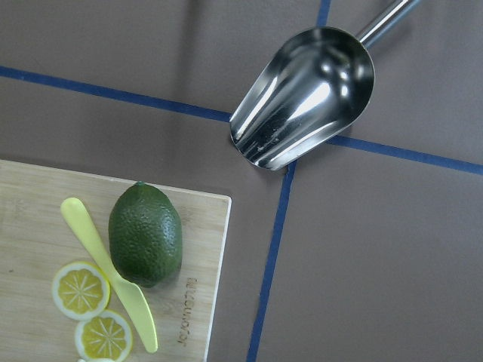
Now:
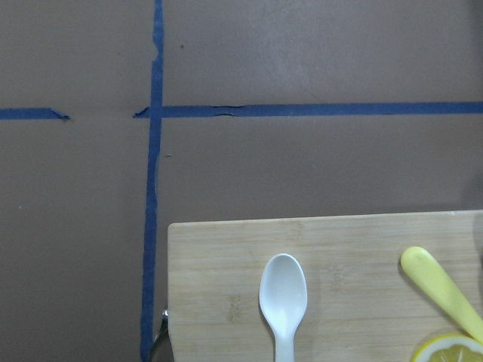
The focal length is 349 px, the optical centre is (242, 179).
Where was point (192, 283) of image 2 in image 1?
out of view
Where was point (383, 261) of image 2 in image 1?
[52, 203]
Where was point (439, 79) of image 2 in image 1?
[140, 75]
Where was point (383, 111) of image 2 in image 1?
[90, 92]
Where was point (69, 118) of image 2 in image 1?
out of view
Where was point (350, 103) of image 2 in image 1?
[66, 80]
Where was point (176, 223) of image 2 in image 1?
out of view
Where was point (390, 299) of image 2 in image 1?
[51, 231]
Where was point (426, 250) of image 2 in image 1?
[80, 202]
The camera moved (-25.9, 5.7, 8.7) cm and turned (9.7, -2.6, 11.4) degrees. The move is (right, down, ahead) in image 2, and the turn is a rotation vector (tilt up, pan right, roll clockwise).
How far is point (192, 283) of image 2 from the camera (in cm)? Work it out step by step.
Same point in image 1: out of view, so can't triangulate
Depth by eye ≈ 25.6 cm
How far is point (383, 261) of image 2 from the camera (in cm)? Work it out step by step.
Same point in image 1: (52, 203)
Lens distortion: small
Corrected for the turn = (52, 203) rotated by (-9.7, 2.6, -11.4) degrees = (80, 299)
Disparity in x = 80 - 383 = -303 px
Pixels from centre = 80 - 242 = -162 px
Depth = (focal length · move right - pixels from centre · move ahead) / disparity = (349 · (-25.9) - (-162) · 8.7) / (-303) = (-9039.1 - (-1409.4)) / (-303) = -7629.7 / (-303) = 25.2 cm
